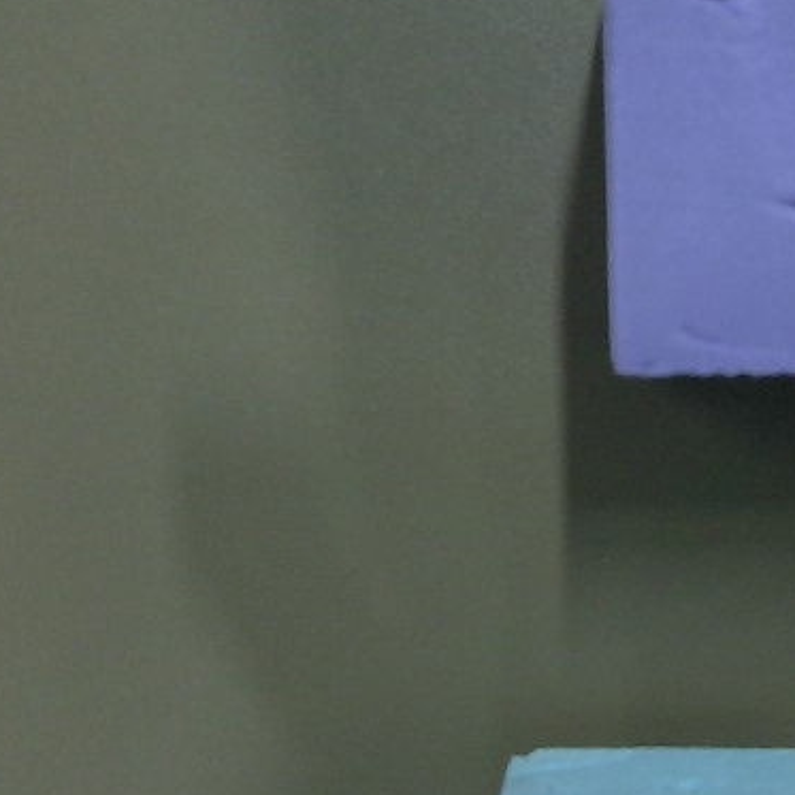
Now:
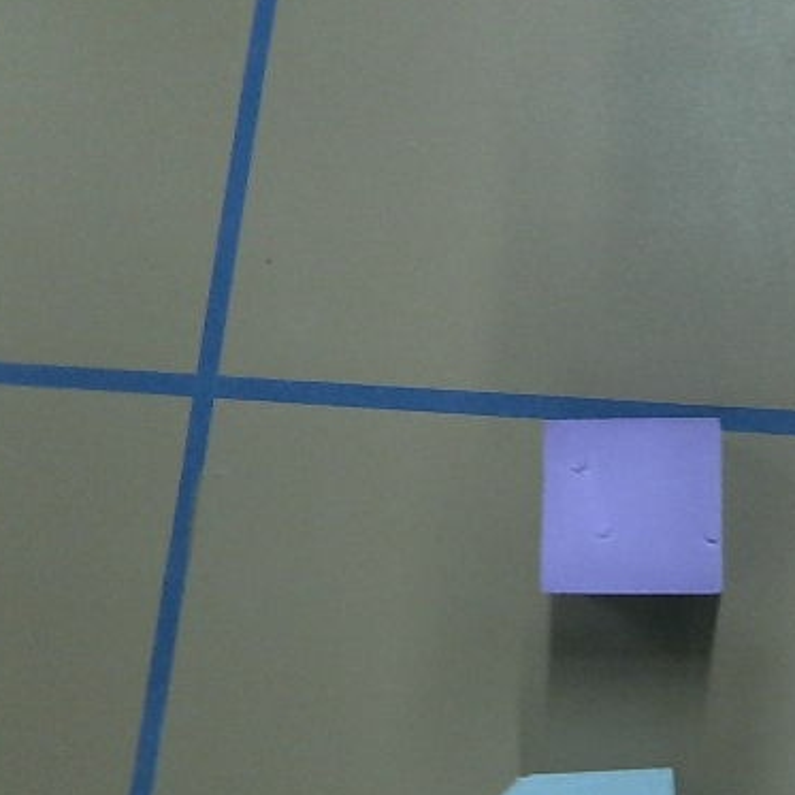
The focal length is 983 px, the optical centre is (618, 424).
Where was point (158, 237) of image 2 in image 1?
out of view
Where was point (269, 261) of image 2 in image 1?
out of view
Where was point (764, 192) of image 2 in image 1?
out of view
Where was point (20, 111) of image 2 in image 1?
out of view
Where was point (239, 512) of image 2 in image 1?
out of view
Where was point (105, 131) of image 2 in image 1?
out of view
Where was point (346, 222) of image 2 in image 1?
out of view
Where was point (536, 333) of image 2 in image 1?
out of view
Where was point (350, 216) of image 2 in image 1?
out of view
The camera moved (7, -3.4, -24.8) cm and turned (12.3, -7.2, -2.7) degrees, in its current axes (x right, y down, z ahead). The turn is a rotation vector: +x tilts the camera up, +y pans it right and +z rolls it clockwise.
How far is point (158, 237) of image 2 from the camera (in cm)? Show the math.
Same point in image 1: out of view, so can't triangulate
Estimated depth ≈ 44.1 cm
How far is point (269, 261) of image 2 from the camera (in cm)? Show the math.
Same point in image 1: out of view, so can't triangulate
Estimated depth ≈ 43.6 cm
